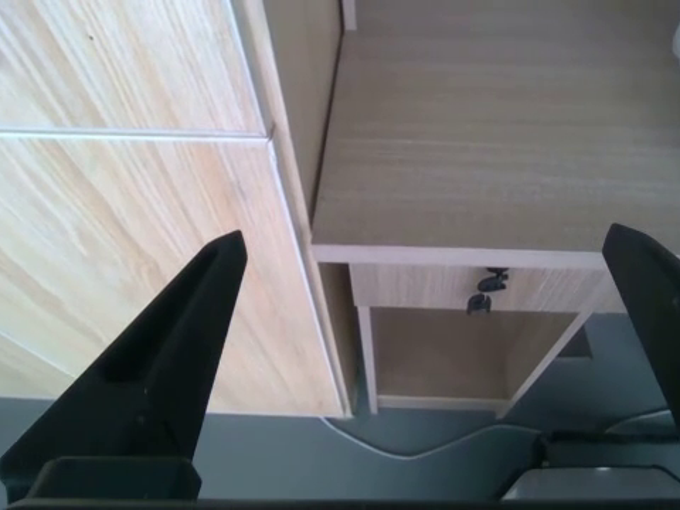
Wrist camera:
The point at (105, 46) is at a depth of 11.1 inches.
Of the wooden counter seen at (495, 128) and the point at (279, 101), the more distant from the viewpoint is the wooden counter seen at (495, 128).
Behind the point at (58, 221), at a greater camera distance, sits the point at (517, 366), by 15.9 inches.
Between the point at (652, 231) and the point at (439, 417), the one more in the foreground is the point at (652, 231).
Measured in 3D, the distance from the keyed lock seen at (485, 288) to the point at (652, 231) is 6.2 inches.
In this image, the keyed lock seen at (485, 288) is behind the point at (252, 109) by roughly 5.2 inches.
